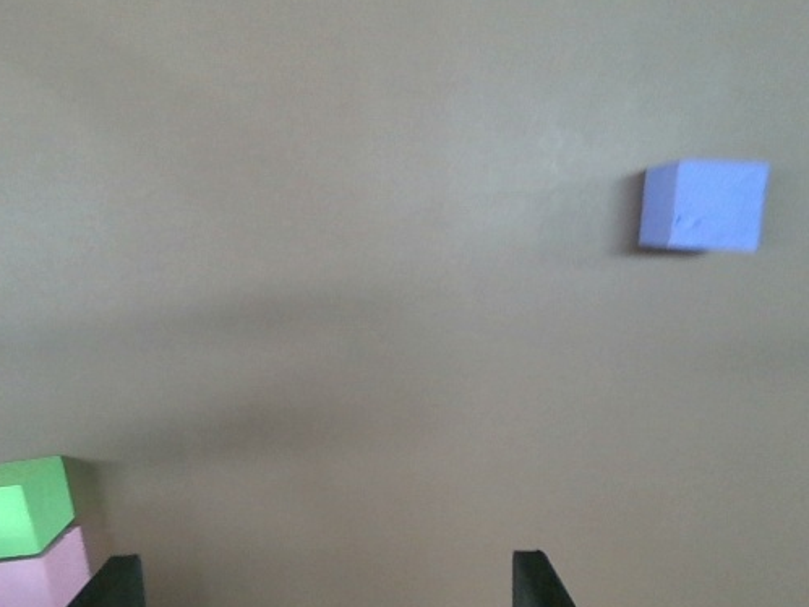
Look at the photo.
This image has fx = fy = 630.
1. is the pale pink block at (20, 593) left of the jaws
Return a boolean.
True
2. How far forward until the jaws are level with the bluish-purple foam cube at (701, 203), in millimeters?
274 millimeters
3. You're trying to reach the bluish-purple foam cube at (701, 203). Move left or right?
Right
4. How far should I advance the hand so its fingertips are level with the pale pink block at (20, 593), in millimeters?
295 millimeters
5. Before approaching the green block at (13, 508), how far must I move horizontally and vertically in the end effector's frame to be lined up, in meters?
Left 0.260 meters and down 0.110 meters
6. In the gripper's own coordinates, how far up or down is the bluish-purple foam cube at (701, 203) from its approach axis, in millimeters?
Up 116 millimeters
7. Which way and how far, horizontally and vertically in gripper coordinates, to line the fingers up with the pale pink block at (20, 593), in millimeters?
Left 255 millimeters and down 174 millimeters
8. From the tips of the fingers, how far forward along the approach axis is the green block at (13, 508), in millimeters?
302 millimeters
